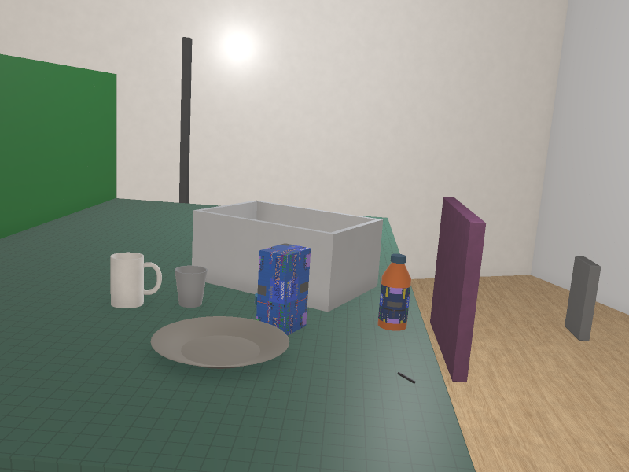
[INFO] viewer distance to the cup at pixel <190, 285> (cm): 126
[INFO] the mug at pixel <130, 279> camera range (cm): 124
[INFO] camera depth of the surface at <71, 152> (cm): 218
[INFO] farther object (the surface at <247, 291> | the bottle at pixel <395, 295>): surface at <247, 291>
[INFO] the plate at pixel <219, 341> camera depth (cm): 109
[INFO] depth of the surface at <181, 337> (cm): 108
